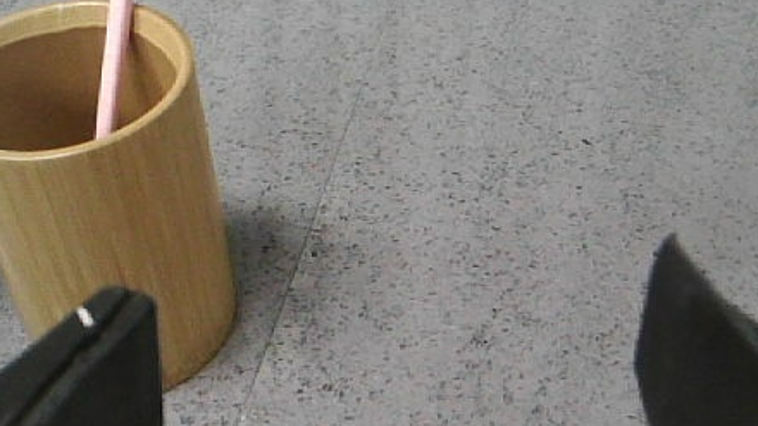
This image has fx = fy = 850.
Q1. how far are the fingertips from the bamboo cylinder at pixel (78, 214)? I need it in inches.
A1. 6.7 inches

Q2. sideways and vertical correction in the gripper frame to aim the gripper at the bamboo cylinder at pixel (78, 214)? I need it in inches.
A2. left 3.7 inches / down 2.0 inches

